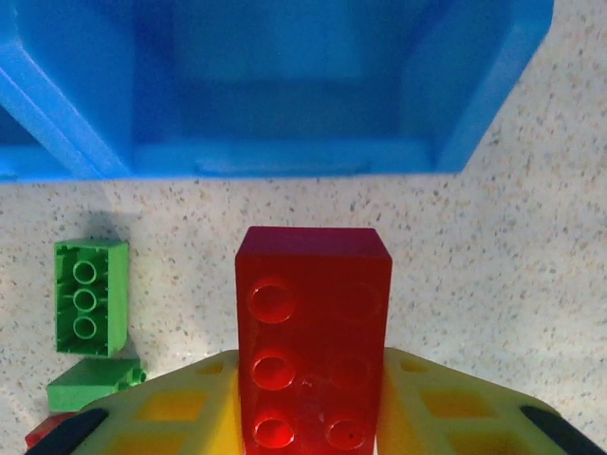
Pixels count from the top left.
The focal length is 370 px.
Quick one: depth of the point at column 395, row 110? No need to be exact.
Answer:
20 cm.
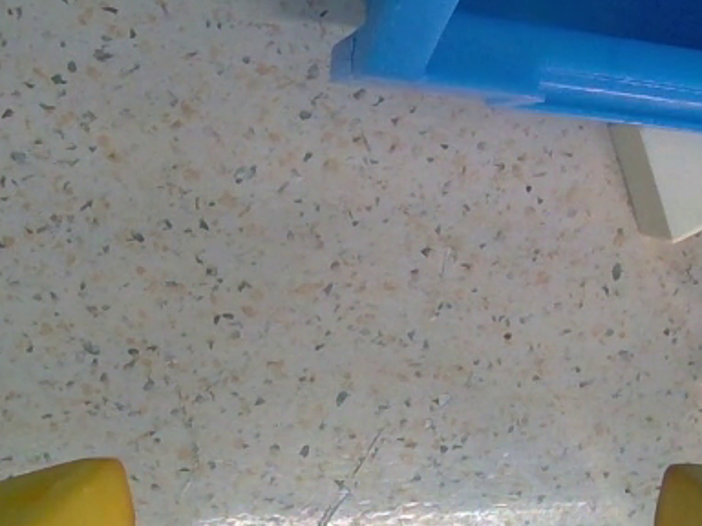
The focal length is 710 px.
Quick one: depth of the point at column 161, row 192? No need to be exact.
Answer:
19 cm.
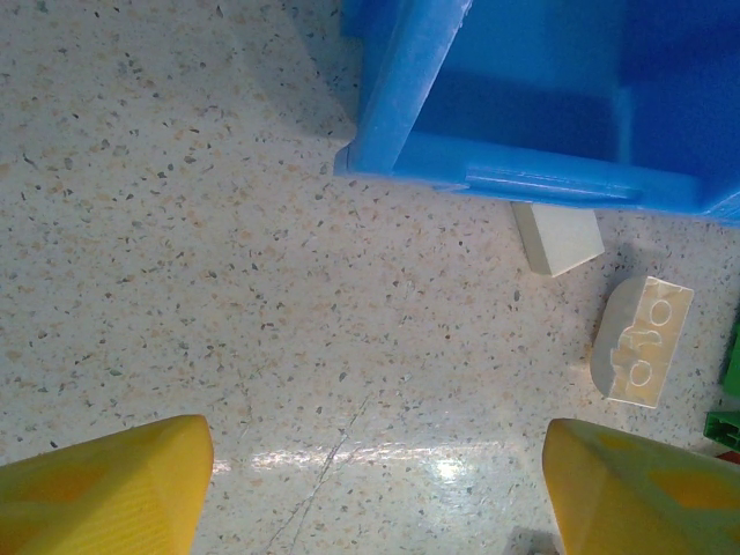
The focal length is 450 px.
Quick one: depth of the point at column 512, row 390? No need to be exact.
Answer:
23 cm.
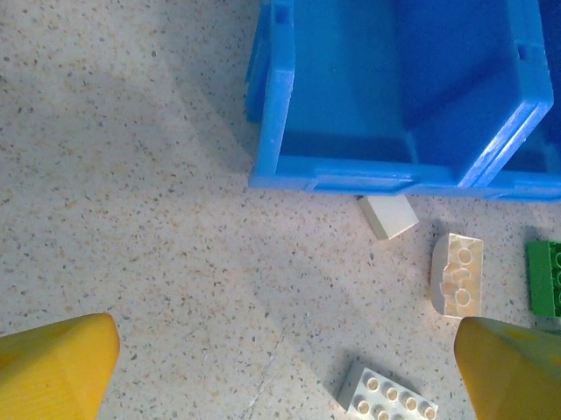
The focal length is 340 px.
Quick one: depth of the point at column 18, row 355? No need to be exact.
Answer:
7 cm.
